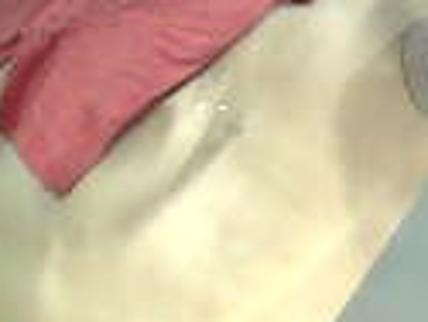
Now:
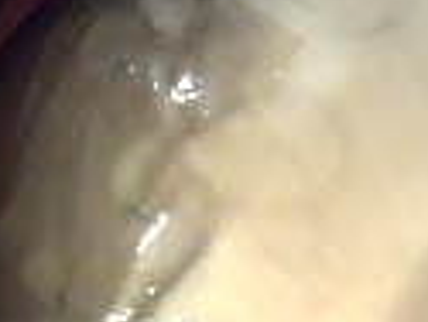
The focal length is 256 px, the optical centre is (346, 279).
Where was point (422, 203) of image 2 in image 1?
[332, 63]
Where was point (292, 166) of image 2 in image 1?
[265, 59]
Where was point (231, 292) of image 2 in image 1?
[251, 105]
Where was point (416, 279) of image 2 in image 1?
[343, 101]
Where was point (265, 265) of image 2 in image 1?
[262, 94]
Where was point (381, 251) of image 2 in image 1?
[314, 86]
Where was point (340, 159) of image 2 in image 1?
[282, 53]
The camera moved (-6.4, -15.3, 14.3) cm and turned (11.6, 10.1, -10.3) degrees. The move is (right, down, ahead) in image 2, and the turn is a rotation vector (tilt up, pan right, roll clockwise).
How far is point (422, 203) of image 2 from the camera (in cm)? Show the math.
Match in image 1: (332, 63)
Lens distortion: too large to triangulate
Estimated depth ≈ 13.4 cm
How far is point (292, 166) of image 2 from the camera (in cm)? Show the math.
Match in image 1: (265, 59)
Lens distortion: too large to triangulate
Estimated depth ≈ 8.6 cm
